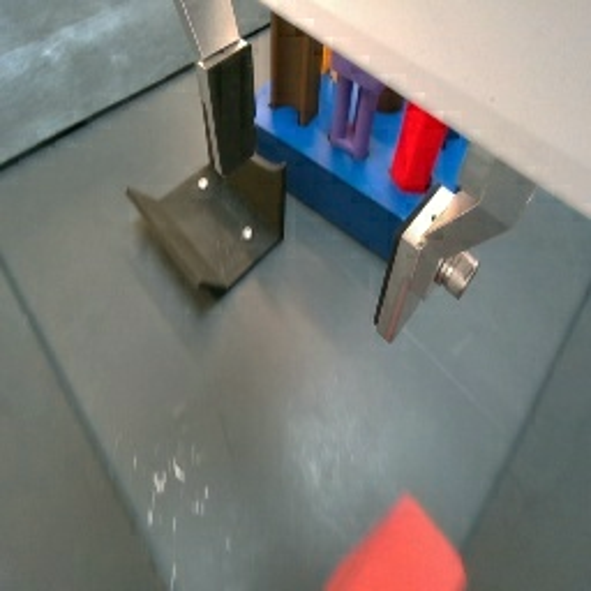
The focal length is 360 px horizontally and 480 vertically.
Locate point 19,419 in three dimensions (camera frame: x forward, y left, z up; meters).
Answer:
(0.251, 0.190, -0.065)

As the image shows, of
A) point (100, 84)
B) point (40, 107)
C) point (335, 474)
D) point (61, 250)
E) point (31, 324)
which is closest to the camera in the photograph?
point (335, 474)

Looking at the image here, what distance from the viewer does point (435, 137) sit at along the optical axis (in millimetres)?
313

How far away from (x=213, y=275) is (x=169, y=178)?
0.133 meters

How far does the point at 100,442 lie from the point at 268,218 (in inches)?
8.45

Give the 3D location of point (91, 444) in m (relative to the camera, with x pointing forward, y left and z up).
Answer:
(0.282, 0.156, -0.088)

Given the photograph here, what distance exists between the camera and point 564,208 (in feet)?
1.375

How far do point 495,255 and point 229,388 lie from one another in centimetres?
29.7

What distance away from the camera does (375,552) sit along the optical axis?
0.400 ft

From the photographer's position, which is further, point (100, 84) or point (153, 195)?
point (100, 84)

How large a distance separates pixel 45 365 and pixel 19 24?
32.6 cm

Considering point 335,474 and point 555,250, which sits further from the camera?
point 555,250

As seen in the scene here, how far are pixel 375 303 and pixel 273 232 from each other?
11.6 centimetres

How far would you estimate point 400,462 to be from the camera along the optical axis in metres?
0.285

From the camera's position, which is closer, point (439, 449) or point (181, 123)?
point (439, 449)

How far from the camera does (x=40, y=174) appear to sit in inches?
16.22

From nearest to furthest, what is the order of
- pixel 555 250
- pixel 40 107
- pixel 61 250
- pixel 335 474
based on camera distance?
pixel 335 474 → pixel 61 250 → pixel 555 250 → pixel 40 107

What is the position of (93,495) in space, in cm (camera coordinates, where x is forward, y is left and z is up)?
(24.6, 13.4, -10.3)

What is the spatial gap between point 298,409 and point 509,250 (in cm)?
26.9

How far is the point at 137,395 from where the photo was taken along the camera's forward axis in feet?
0.986

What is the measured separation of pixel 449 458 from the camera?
288 millimetres

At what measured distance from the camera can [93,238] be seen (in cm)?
37.3

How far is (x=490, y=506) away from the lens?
263 mm
